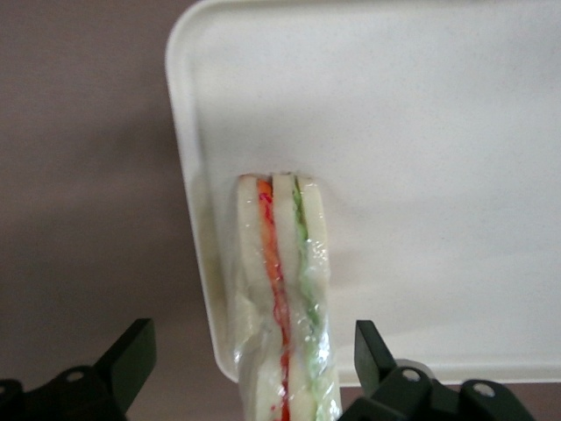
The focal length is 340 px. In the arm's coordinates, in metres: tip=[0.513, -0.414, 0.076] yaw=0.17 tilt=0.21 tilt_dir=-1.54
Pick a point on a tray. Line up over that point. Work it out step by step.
Tray: pixel (417, 109)
Where the gripper would land: (258, 315)
Gap right in the picture ≈ 0.089 m
Gap up in the picture ≈ 0.092 m
Picture right, in the arm's axes = (cos(yaw), sin(yaw)) = (cos(0.17), sin(0.17)) = (0.986, 0.169)
Picture up, in the arm's axes = (-sin(yaw), cos(yaw)) = (-0.169, 0.986)
Move = gap right × picture right + gap up × picture up = 0.089 × (0.986, 0.169) + 0.092 × (-0.169, 0.986) = (0.072, 0.106) m
Target = tip + move = (0.513, -0.414) + (0.072, 0.106) = (0.585, -0.308) m
Length of the move = √(0.072² + 0.106²) = 0.128 m
Lined up to begin with (within 0.02 m)? 0.128 ≥ 0.02, so no
